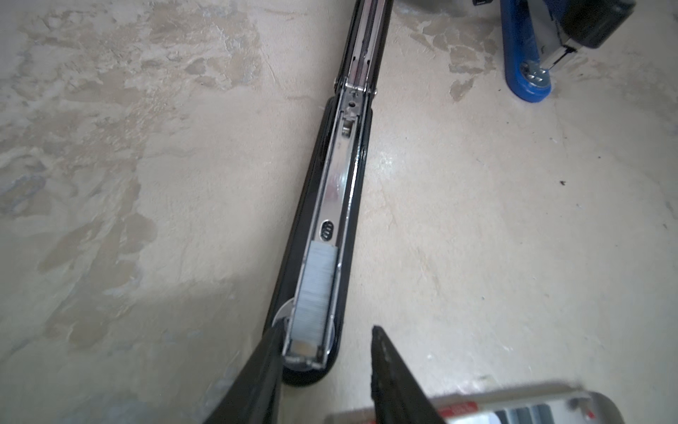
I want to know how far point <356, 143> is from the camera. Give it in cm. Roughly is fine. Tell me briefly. The z-distance from the camera to point <356, 143> is 13 cm.
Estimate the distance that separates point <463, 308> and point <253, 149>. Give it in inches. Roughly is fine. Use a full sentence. The real-world distance between point <463, 308> and point <253, 149> is approximately 6 in.
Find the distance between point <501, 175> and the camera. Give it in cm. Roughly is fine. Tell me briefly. Looking through the camera, point <501, 175> is about 17 cm away.
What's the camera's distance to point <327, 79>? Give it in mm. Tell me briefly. Looking through the camera, point <327, 79> is about 174 mm away.
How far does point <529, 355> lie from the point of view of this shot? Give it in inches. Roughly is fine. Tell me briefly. The range from the camera to point <529, 355> is 5 in.
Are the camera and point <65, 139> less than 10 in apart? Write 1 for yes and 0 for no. 1
